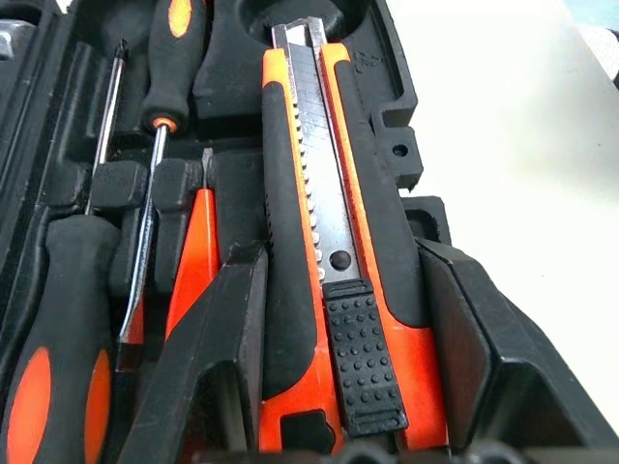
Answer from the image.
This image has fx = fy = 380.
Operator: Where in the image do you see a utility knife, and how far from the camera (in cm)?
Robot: (328,251), 10 cm
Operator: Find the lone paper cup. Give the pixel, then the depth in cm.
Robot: No lone paper cup in view.
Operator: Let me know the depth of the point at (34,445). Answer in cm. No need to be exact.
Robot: About 10 cm.
